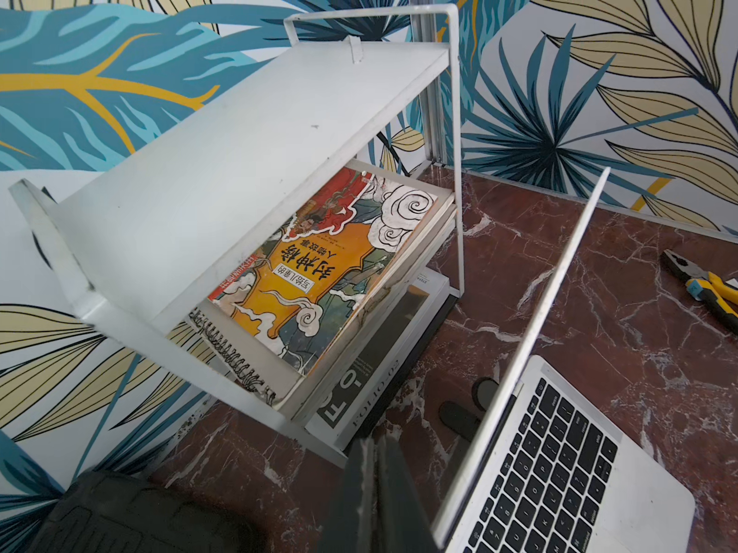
From the viewpoint, the spot at pixel (532, 528) is farther than the spot at pixel (396, 457) by approximately 7.1 inches.
Taking depth into account, the spot at pixel (532, 528) and the spot at pixel (458, 378) are 7.5 inches apart.
In camera coordinates, the spot at pixel (228, 246) has a depth of 6.6 inches.
The camera sees the spot at pixel (427, 379) at a depth of 17.8 inches.
